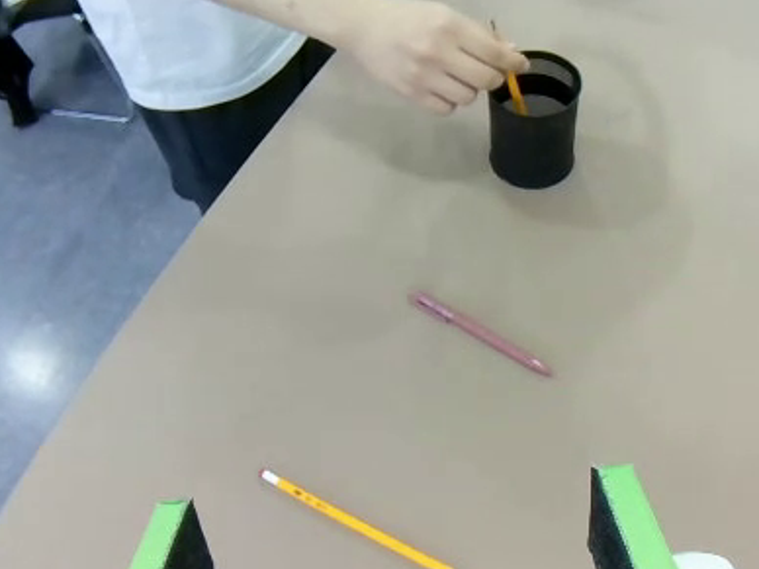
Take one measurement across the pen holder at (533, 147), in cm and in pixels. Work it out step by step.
Physical size ≈ 12.7 cm
Edges: (535, 51), (535, 188)
Apparent size = 188 - 51 = 137 px
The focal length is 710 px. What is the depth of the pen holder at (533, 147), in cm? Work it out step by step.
Distance from the camera = focal length × physical size / apparent size = 710 × 12.7 / 137 = 65.8 cm
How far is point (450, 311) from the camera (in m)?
0.60
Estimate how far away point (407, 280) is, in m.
0.62
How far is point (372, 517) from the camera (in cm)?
52.9
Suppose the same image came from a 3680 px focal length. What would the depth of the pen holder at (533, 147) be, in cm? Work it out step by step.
Distance from the camera = focal length × physical size / apparent size = 3680 × 12.7 / 137 = 341.1 cm
